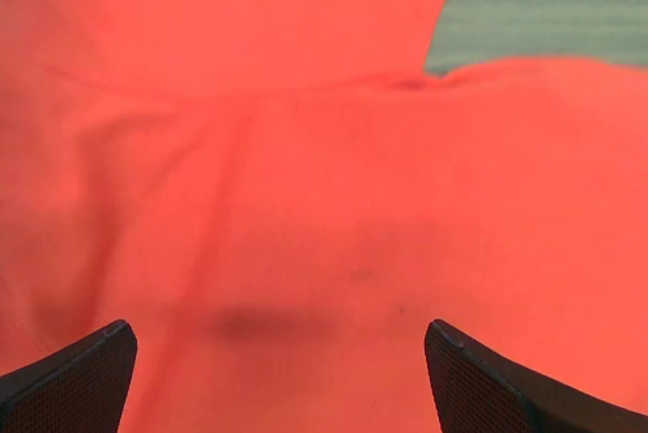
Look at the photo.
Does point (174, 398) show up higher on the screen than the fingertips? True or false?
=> False.
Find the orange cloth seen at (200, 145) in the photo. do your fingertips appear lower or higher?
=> Lower.
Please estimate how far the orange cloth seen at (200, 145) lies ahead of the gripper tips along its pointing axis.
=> Approx. 11.2 centimeters.
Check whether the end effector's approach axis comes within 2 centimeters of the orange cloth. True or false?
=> False.
